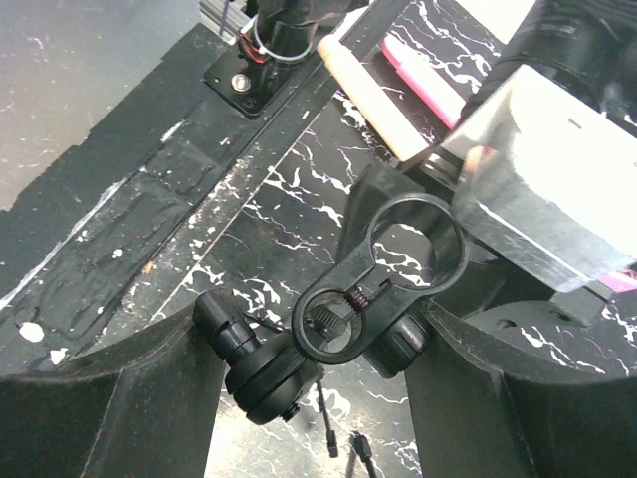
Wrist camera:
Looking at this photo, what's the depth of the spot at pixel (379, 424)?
About 15.2 in.
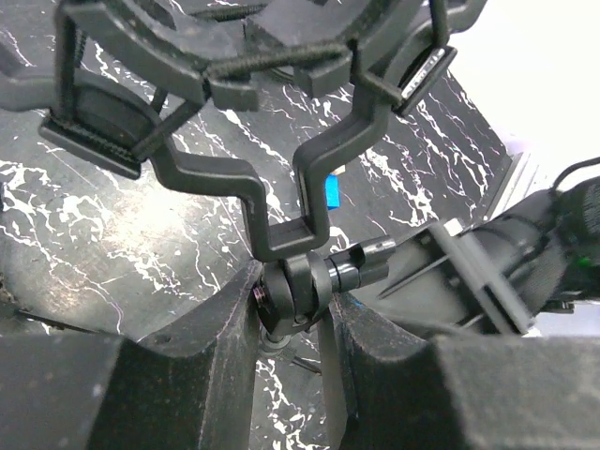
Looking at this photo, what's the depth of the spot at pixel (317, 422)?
About 15.8 in.
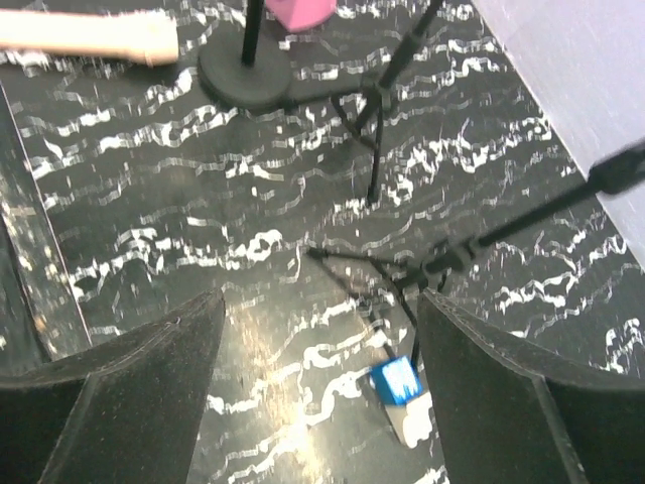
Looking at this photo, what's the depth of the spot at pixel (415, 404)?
About 14.6 in.
